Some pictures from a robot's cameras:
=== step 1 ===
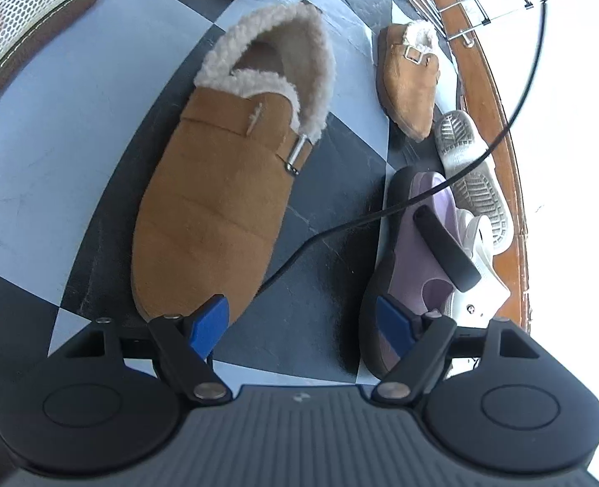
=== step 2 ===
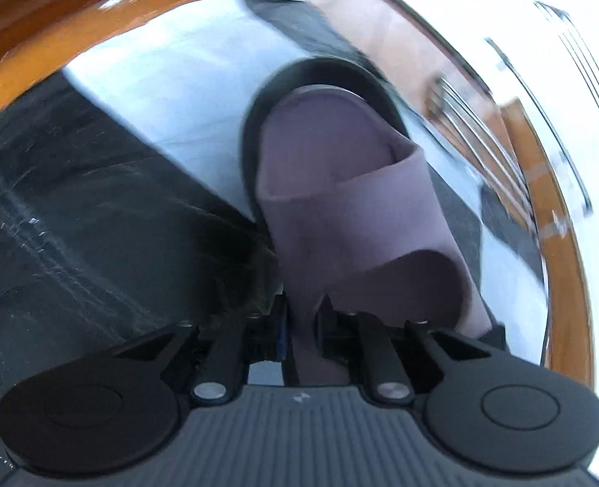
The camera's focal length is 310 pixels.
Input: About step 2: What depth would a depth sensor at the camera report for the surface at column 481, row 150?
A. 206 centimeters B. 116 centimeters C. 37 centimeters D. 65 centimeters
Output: D. 65 centimeters
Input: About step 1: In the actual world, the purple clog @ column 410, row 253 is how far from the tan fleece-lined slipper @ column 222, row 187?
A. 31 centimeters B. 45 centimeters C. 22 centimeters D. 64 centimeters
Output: C. 22 centimeters
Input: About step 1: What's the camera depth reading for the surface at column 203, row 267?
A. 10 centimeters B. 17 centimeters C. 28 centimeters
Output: B. 17 centimeters
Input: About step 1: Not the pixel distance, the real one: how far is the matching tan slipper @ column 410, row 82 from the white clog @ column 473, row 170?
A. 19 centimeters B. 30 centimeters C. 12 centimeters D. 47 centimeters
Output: A. 19 centimeters
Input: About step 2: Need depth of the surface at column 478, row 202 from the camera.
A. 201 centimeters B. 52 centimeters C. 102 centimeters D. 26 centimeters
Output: B. 52 centimeters
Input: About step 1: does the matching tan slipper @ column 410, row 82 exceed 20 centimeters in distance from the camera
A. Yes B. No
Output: A. Yes
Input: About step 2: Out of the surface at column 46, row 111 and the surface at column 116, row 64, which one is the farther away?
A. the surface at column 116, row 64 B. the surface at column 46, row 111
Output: A. the surface at column 116, row 64
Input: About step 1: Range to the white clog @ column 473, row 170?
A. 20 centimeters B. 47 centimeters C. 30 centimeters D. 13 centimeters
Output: B. 47 centimeters
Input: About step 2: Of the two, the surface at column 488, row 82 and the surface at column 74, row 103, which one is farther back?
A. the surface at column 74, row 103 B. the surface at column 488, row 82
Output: B. the surface at column 488, row 82
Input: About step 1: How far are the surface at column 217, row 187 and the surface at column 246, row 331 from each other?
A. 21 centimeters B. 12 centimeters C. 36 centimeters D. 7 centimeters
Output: B. 12 centimeters
